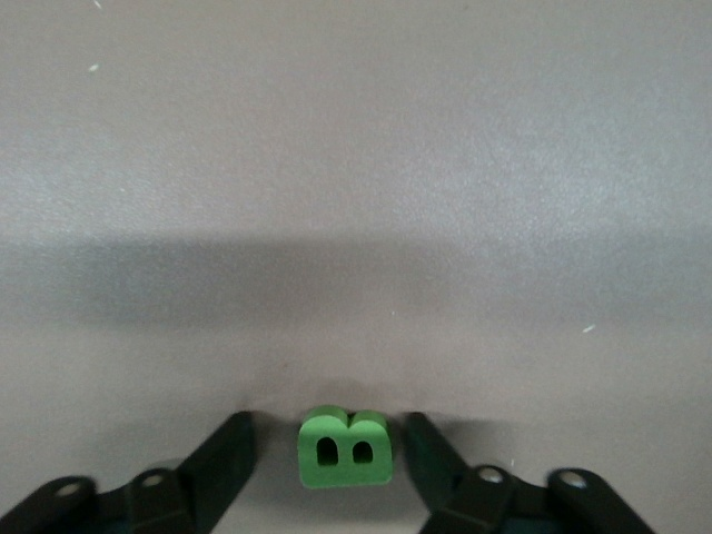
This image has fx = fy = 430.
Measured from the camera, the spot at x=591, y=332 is 144 mm away.
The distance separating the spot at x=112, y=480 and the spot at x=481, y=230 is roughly 156 mm.
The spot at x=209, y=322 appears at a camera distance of 147 mm.
